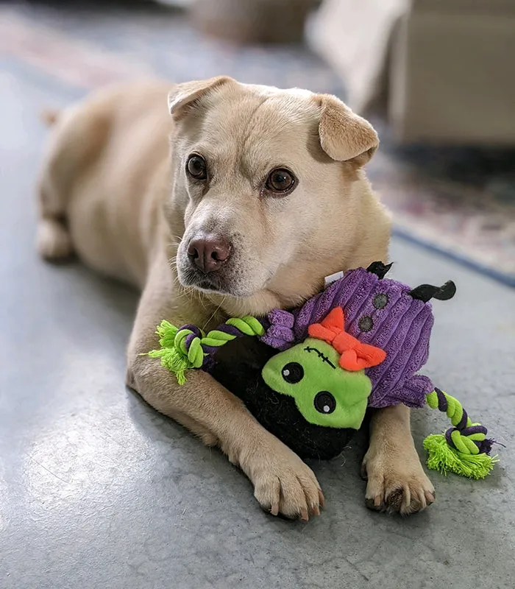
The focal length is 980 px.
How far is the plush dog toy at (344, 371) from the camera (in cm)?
76.1
